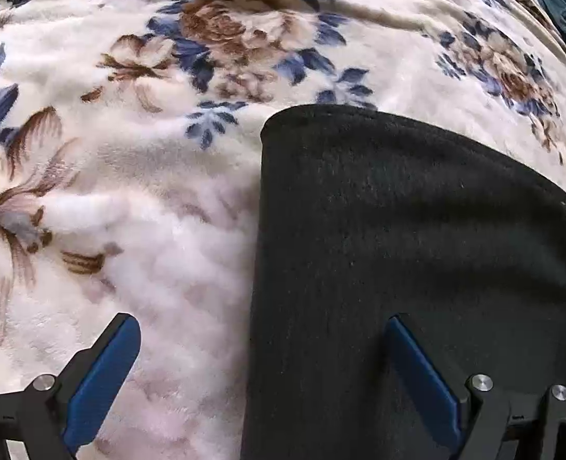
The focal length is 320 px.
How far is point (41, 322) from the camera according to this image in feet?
0.37

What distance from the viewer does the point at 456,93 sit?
0.22m

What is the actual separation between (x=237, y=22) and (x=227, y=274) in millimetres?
167

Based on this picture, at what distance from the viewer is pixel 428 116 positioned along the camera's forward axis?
0.20 meters

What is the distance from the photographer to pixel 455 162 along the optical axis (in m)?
0.15

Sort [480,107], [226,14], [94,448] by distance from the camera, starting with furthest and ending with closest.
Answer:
[480,107], [226,14], [94,448]

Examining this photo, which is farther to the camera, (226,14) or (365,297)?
(226,14)

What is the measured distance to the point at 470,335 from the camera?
0.449 feet

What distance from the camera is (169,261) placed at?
137 millimetres

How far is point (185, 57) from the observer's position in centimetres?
16.6

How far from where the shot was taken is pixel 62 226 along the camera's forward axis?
4.90 inches

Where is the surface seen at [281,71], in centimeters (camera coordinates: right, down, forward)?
(0.0, -9.8, 18.0)

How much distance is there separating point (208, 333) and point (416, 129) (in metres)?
0.14

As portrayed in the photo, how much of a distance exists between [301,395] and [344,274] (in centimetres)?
5.1

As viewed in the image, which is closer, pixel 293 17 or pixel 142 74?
pixel 142 74

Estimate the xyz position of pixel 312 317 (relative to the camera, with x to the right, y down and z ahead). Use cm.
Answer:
(1.2, 3.3, 11.9)

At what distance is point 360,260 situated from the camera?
129 mm

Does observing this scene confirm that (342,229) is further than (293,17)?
No

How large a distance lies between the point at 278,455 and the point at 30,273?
13.8 centimetres

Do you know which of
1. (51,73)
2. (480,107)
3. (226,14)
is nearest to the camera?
(51,73)

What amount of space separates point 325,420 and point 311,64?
20.0 cm

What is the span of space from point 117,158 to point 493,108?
0.30 metres

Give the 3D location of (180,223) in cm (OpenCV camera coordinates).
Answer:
(-4.7, -0.3, 14.2)
